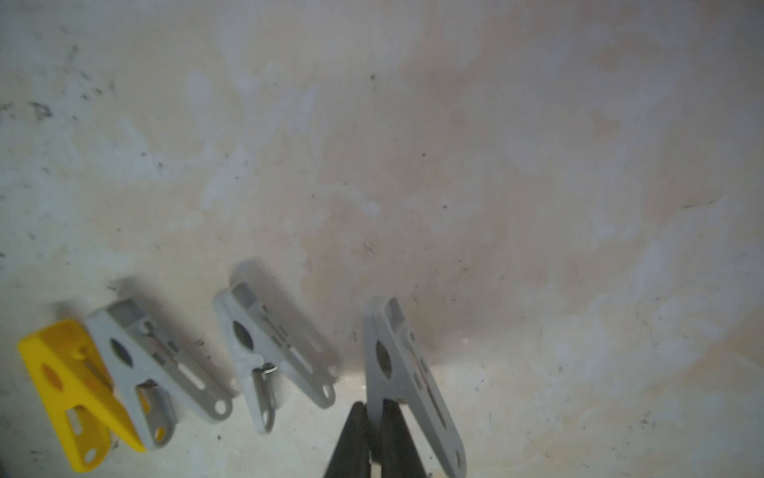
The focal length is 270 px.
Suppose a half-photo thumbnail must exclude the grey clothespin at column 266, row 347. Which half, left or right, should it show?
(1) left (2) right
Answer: 2
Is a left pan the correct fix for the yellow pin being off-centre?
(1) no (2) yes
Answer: 2
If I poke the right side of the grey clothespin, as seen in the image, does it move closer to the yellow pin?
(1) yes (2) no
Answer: 1
